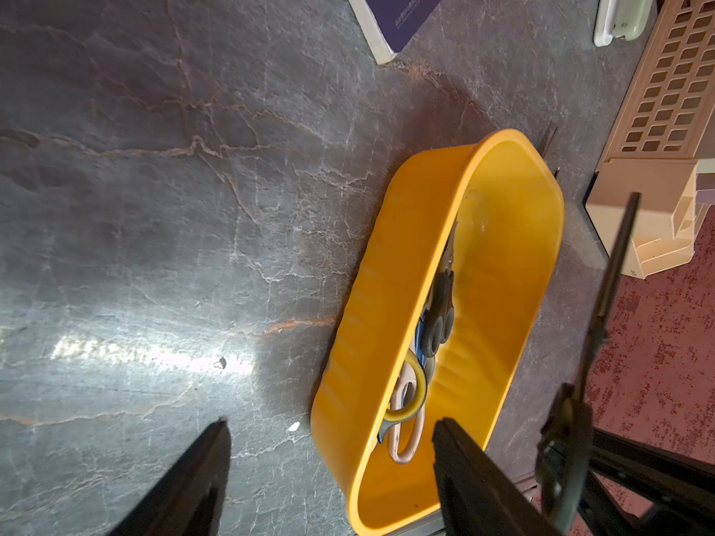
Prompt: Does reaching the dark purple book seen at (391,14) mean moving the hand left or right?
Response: right

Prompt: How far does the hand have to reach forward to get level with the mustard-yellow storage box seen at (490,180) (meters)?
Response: 0.180

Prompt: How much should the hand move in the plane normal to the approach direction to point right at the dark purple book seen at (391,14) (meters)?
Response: right: 0.032 / up: 0.126

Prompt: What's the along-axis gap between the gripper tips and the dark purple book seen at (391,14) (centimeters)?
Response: 14.2

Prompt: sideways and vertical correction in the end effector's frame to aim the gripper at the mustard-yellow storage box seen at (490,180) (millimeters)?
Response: right: 126 / up: 33

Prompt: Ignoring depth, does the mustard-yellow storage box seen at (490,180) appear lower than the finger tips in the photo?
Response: no

